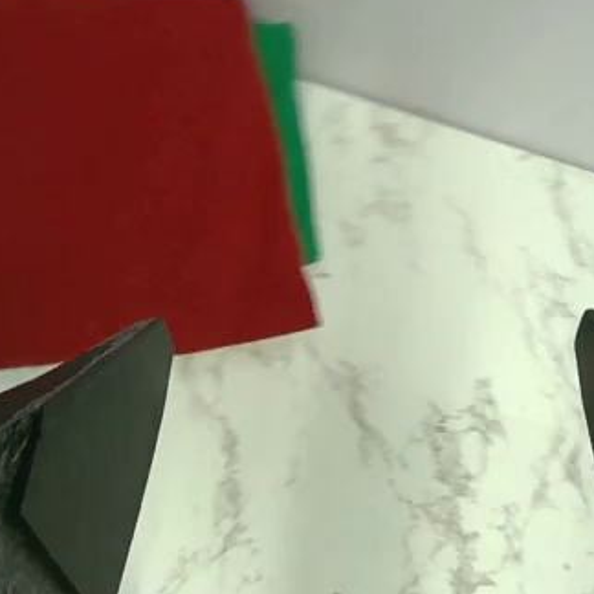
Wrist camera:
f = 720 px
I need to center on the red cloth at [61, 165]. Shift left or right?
Left
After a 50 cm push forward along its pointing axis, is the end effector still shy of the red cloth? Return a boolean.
False
